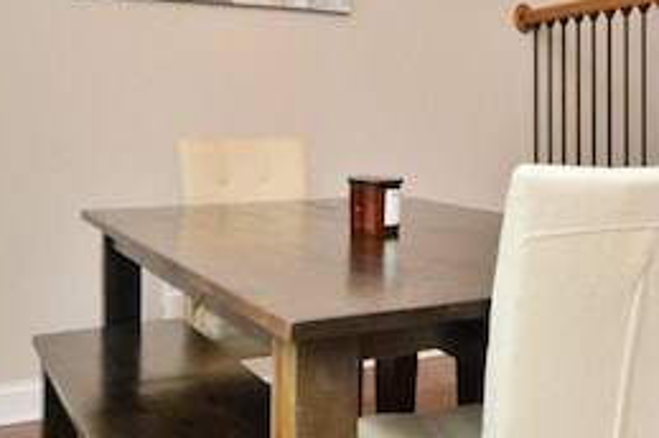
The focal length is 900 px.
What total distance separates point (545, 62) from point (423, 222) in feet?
6.39

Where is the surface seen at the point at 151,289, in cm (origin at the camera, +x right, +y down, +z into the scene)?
(-60, 23, 336)

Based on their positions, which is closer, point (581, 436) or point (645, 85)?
point (581, 436)

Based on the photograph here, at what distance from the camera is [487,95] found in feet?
12.4

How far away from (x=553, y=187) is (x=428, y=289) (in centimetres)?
32

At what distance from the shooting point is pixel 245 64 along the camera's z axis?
132 inches

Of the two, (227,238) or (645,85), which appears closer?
(227,238)

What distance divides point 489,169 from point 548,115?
376mm

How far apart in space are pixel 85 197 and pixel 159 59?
521mm

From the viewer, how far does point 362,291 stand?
4.43 ft

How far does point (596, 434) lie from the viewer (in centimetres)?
126

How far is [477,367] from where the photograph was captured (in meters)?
2.19

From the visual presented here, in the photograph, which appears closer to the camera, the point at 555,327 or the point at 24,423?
the point at 555,327

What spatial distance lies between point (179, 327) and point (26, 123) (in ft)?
3.32

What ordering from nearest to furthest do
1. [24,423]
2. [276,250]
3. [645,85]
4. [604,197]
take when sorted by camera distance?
[604,197]
[276,250]
[24,423]
[645,85]

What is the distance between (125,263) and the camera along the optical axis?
101 inches

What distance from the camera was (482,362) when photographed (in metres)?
2.07

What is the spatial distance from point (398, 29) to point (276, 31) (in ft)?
1.67

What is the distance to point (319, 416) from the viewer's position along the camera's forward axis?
1277 millimetres

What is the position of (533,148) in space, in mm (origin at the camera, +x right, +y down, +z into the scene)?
(896, -305, 3891)

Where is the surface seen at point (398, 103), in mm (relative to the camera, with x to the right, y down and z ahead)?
(278, -466, 3616)

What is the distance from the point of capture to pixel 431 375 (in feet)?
11.4

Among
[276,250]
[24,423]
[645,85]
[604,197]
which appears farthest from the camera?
[645,85]
